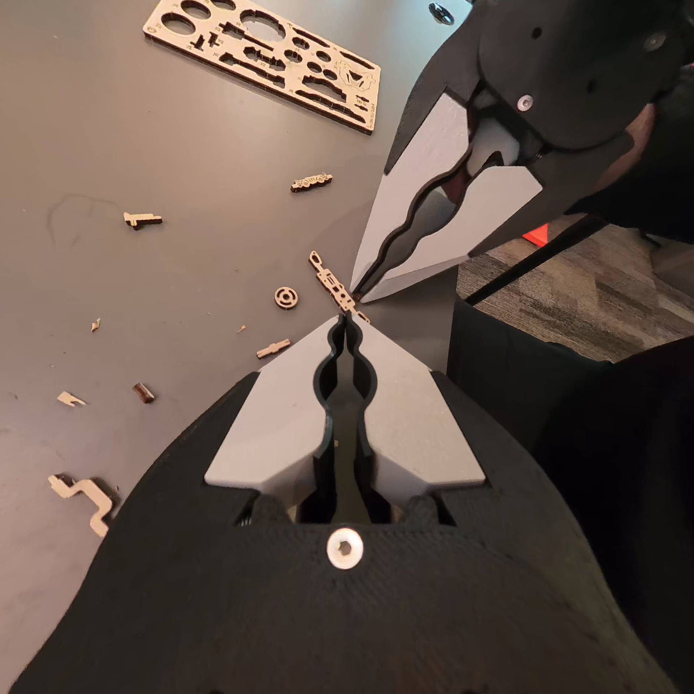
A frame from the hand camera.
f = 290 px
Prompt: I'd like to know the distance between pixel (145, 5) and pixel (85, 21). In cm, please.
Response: 4.6 cm

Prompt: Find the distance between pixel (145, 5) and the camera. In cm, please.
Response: 20.4 cm

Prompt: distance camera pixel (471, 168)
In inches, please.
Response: 6.3 in

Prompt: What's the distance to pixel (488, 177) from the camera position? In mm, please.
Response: 135 mm

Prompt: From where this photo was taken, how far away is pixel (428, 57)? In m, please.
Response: 0.306 m

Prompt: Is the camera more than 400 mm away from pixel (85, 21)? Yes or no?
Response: no

